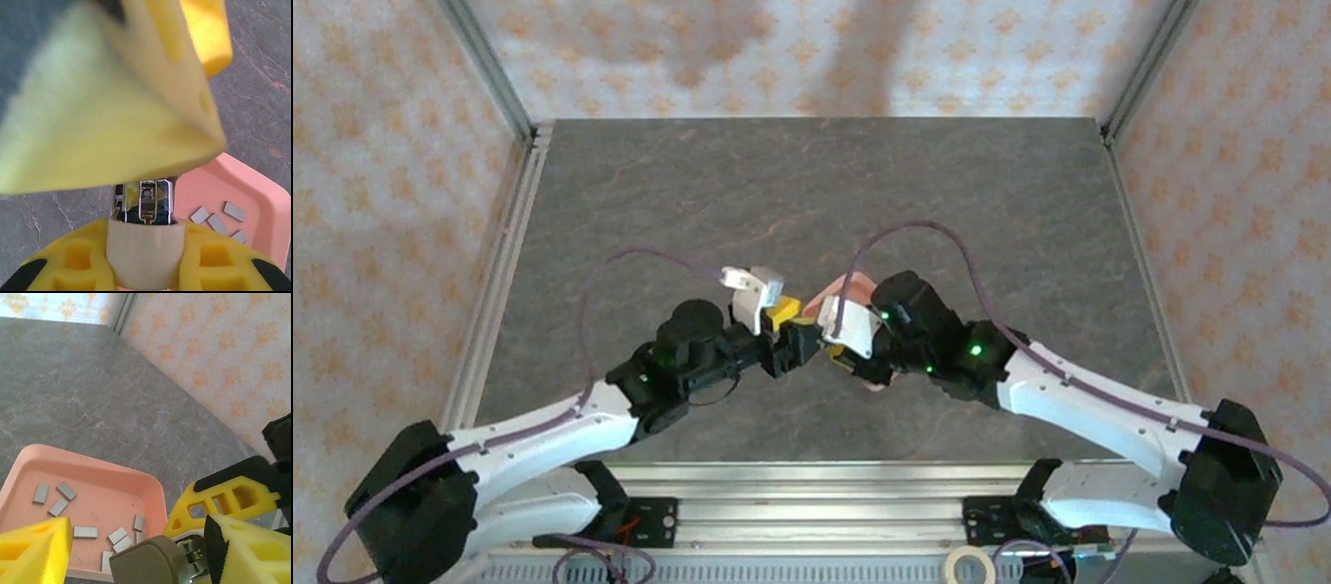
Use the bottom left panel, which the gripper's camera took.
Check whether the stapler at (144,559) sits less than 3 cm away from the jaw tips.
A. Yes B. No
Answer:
A
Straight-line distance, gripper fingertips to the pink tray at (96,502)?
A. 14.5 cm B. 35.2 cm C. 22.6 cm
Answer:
C
